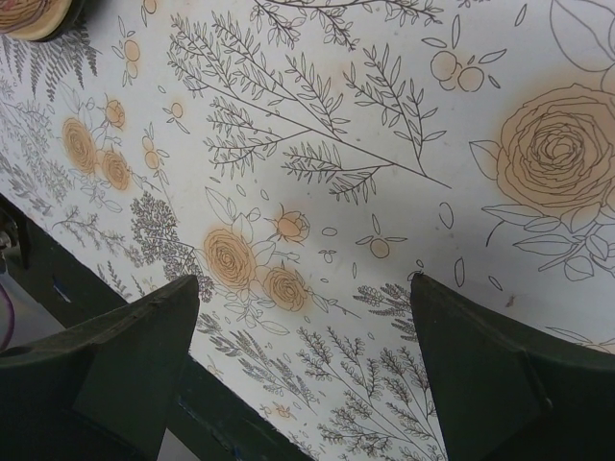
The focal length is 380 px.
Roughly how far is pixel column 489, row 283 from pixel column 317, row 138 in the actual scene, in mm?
My estimate is 93 millimetres.
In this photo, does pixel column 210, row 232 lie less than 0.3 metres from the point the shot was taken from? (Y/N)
Y
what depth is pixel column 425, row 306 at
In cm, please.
Roughly 13.0 centimetres.
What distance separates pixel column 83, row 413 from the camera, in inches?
Roughly 2.9 inches.
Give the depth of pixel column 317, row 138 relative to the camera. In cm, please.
About 16.6 centimetres from the camera.
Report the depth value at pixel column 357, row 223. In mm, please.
Looks like 170 millimetres.
